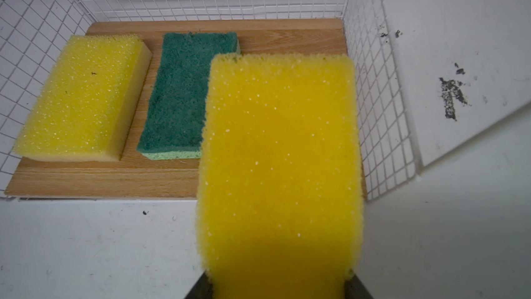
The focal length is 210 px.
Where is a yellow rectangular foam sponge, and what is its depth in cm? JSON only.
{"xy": [76, 127], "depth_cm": 16.8}
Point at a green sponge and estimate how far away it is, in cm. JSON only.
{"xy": [170, 139], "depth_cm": 16.2}
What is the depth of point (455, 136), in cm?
19.4
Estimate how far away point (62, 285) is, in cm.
15.8
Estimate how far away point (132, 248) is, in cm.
16.7
